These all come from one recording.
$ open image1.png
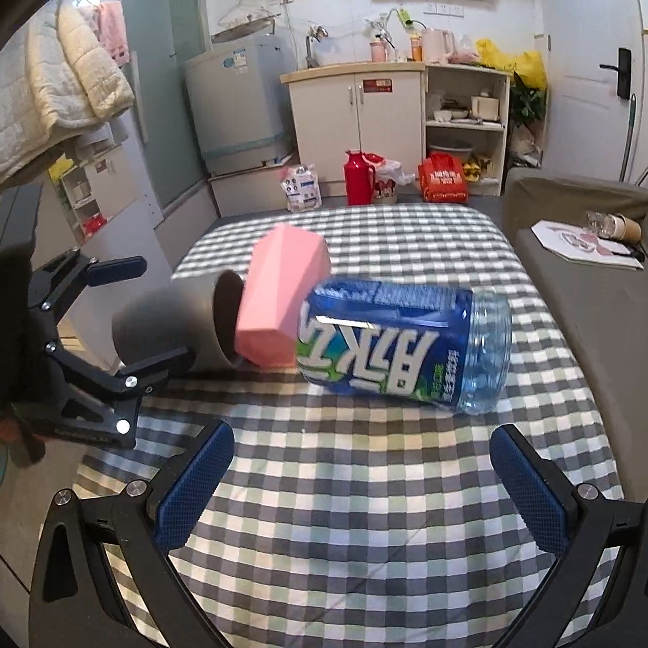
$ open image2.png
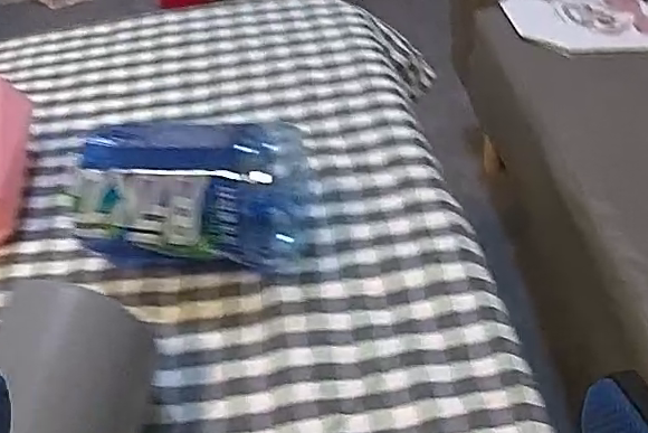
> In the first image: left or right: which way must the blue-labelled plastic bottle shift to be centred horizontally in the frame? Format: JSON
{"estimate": "left"}
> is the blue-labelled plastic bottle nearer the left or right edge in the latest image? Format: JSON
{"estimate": "left"}
